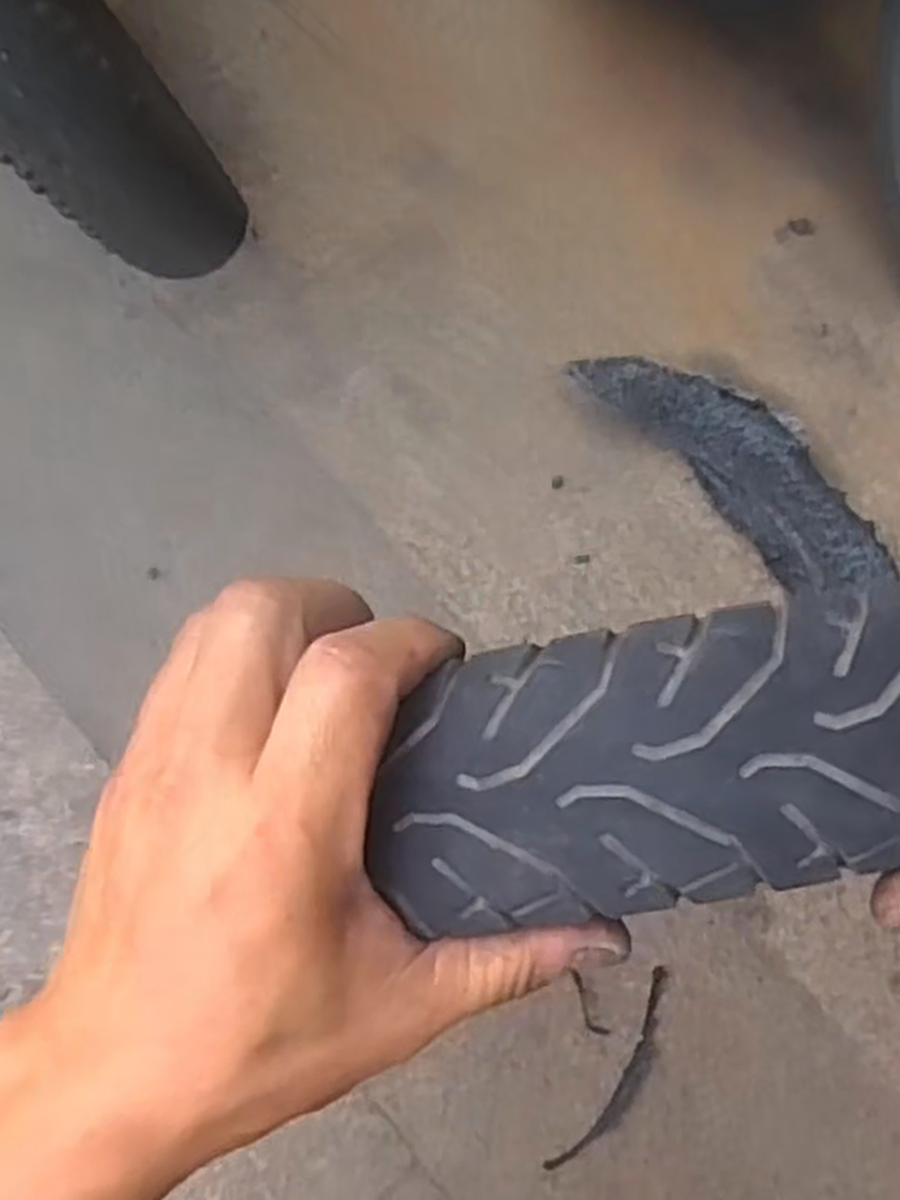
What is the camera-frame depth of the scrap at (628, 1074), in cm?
53.5
